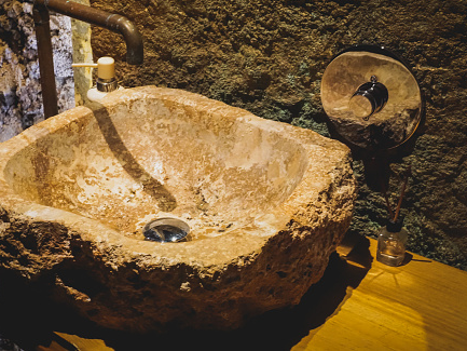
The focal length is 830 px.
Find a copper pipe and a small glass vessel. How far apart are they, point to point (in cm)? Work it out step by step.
Copper pipe: at (80, 15), depth ≈ 114.9 cm
Small glass vessel: at (392, 244), depth ≈ 118.0 cm
Offset across the image ≈ 53.9 cm
Depth offset = 118.0 - 114.9 = 3.1 cm
Total distance = sqrt(offset across the image^2 + depth offset^2) = sqrt(53.9^2 + 3.1^2) = 54.0 cm
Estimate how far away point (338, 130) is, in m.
1.20
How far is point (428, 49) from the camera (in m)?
1.10
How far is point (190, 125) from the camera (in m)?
1.26
